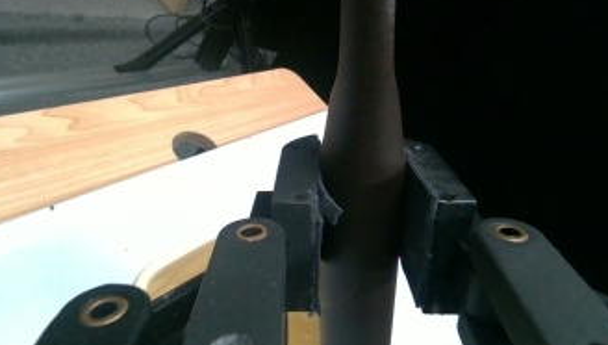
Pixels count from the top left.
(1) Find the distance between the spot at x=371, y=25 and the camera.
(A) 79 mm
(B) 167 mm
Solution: A
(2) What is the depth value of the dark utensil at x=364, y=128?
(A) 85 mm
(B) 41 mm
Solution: A
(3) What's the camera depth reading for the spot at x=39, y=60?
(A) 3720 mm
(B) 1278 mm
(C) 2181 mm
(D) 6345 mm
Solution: B
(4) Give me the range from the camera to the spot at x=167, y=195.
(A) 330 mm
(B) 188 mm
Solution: A
